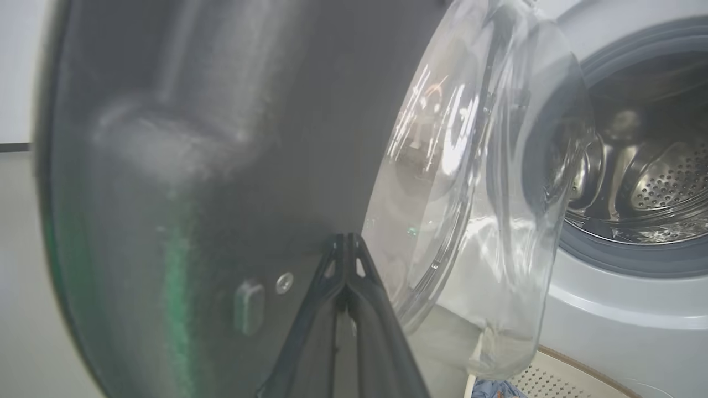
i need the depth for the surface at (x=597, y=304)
It's roughly 41.9 cm from the lens.

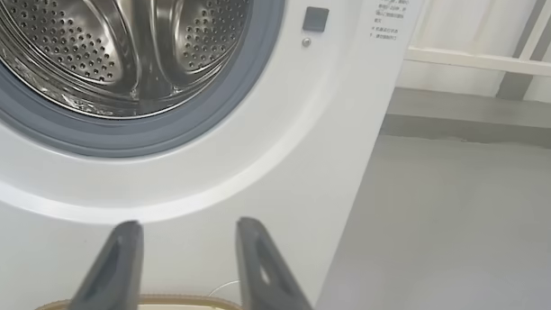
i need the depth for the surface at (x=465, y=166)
It's roughly 124.6 cm from the lens.

